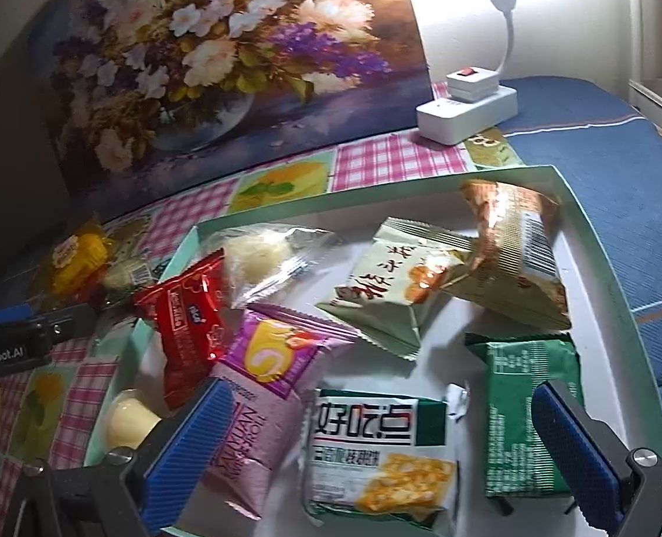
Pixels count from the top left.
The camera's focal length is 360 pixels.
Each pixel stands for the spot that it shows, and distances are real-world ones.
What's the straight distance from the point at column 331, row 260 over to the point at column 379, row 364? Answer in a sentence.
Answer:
The point at column 379, row 364 lies at a distance from the point at column 331, row 260 of about 9.5 cm.
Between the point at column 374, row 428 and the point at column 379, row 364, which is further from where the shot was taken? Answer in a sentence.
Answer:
Seen from the camera, of the point at column 379, row 364 and the point at column 374, row 428 the further one is the point at column 379, row 364.
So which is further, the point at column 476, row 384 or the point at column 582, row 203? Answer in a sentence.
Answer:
Ranking the point at column 476, row 384 and the point at column 582, row 203 by depth, the farther comes out as the point at column 582, row 203.
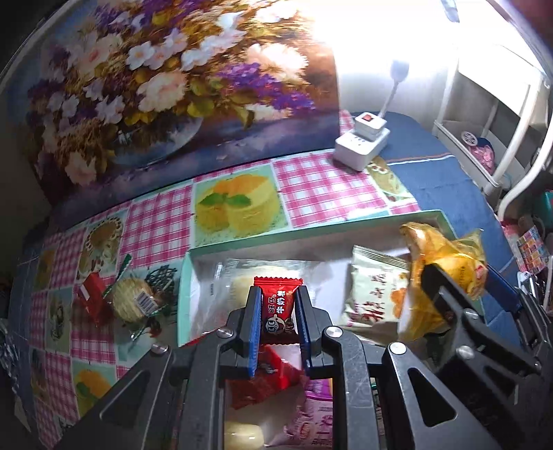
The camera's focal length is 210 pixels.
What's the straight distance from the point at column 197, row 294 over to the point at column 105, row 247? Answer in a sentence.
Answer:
The point at column 105, row 247 lies at a distance from the point at column 197, row 294 of about 20.4 cm.
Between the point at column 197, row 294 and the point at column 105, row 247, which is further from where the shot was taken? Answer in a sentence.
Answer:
Seen from the camera, of the point at column 105, row 247 and the point at column 197, row 294 the further one is the point at column 105, row 247.
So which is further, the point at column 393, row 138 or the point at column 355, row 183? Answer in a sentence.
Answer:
Ranking the point at column 393, row 138 and the point at column 355, row 183 by depth, the farther comes out as the point at column 393, row 138.
